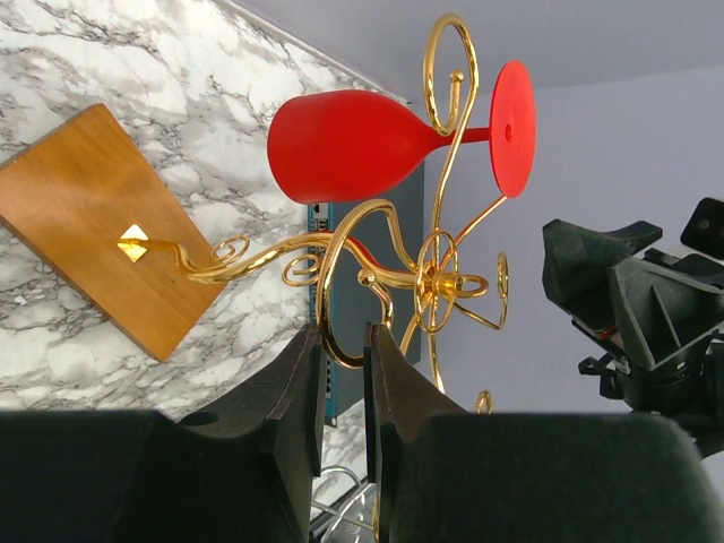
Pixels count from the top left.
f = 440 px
### What is the depth value of point (691, 85), in inches? A rough figure will do. Tell me briefly.
Roughly 25 in.

### Work out how far point (632, 93) is from point (691, 85). Report lengths in inches. A rough figure will do. Answer in a sentence.
That's roughly 3 in.

### Can you estimate how far point (273, 275) is from point (506, 494), in inches? A rough figure will do. Tell me briefly.
Approximately 22 in.

### Check which of point (123, 140) and point (691, 273) is farther from the camera. Answer in a sentence.
I think point (123, 140).

### Point (506, 494) is less than 0.65 in from camera, true? Answer yes or no.
No.

### Is the distance from the camera to point (273, 275) greater than the distance to point (632, 93)? Answer yes or no.
No.

